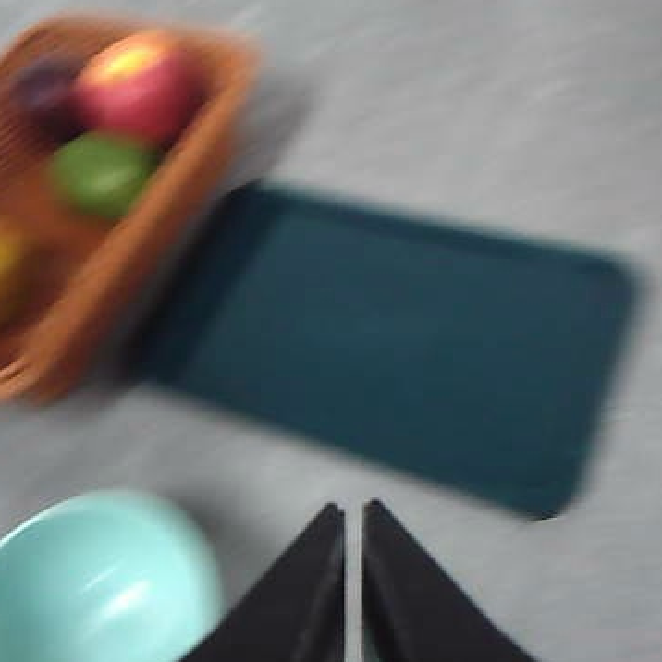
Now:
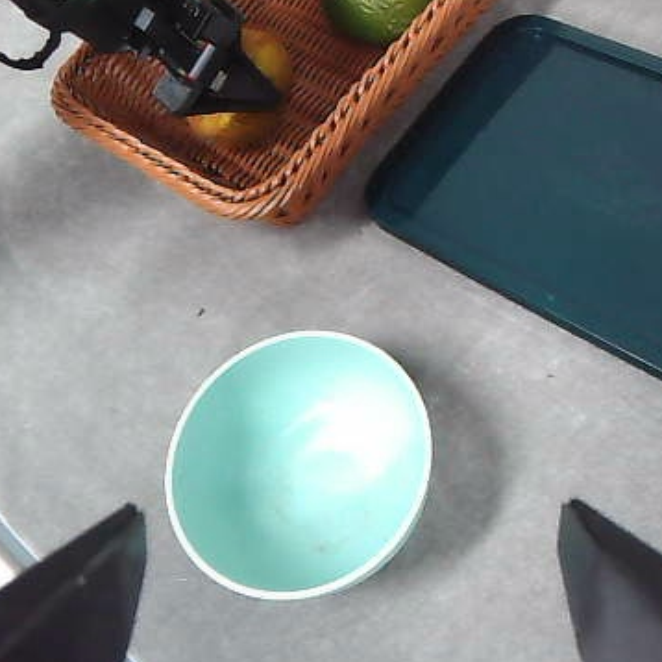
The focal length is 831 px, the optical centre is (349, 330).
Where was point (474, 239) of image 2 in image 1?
[235, 385]
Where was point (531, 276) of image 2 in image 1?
[292, 410]
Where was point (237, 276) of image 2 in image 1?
[5, 462]
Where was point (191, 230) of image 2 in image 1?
out of view
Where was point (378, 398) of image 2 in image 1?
[160, 556]
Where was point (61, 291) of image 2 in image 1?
out of view
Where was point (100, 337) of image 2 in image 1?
out of view
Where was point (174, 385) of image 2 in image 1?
out of view
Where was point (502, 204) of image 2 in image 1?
[256, 349]
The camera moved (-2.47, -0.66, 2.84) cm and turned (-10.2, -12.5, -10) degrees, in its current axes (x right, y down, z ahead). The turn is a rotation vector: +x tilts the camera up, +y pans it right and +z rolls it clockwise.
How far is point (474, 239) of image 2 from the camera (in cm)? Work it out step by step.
In image 1: (235, 385)
Lens distortion: small
Without the rotation = (235, 385) rotated by (10.2, 12.5, 10) degrees = (422, 232)
Disparity in x = 422 − 474 = -52 px
Pixels from centre = 422 − 349 = 73 px
Depth = (focal length × move right − pixels from centre × move ahead) / disparity = (831 × (-2.47) − 73 × 2.84) / (-52) = (-2052.57 − 207.32) / (-52) = -2259.89 / (-52) = 43.5 cm
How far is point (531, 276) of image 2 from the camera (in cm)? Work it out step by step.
In image 1: (292, 410)
Lens distortion: small
Without the rotation = (292, 410) rotated by (10.2, 12.5, 10) degrees = (474, 267)
Disparity in x = 474 − 531 = -57 px
Pixels from centre = 474 − 349 = 125 px
Depth = (focal length × move right − pixels from centre × move ahead) / disparity = (831 × (-2.47) − 125 × 2.84) / (-57) = (-2052.57 − 355) / (-57) = -2407.57 / (-57) = 42.2 cm
